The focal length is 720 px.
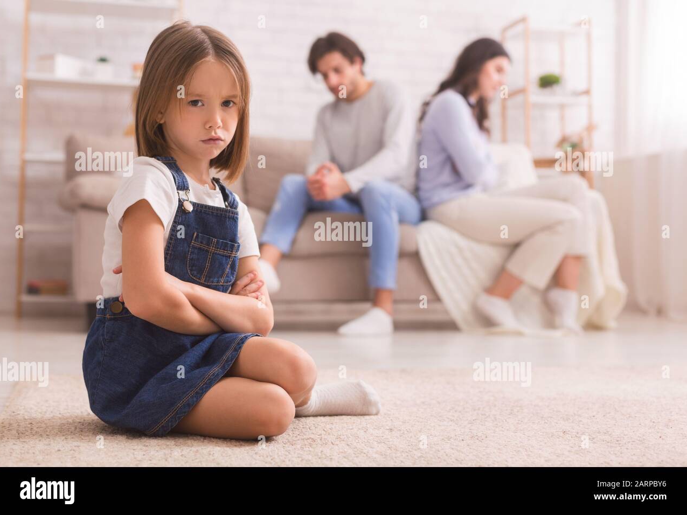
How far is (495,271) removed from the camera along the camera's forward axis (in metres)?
2.58

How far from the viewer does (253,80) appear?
345 centimetres

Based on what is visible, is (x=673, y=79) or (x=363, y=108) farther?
(x=673, y=79)

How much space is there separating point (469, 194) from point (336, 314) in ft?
2.66

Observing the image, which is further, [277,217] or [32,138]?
[32,138]

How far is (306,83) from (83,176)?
1431 millimetres

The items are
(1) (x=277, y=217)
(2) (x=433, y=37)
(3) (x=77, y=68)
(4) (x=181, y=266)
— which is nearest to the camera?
(4) (x=181, y=266)

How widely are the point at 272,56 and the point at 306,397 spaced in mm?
2738

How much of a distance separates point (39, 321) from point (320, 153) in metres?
1.31

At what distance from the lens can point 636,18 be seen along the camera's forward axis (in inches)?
141

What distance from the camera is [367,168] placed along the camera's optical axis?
8.30 feet

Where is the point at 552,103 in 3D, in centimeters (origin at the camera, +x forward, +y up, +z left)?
(375, 80, -108)

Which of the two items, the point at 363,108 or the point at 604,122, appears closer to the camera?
the point at 363,108

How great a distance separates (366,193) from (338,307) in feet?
2.48

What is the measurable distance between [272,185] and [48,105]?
1.13 metres

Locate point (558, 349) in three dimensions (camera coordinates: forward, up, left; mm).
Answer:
(1996, -254, -594)

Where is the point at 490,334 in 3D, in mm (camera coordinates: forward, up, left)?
(2393, -256, -487)

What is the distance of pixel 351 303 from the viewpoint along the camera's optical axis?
9.37ft

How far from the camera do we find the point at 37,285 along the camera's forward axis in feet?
9.75

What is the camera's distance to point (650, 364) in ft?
5.45

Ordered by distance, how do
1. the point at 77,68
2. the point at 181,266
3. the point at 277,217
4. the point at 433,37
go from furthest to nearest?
1. the point at 433,37
2. the point at 77,68
3. the point at 277,217
4. the point at 181,266

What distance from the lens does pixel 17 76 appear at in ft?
10.5
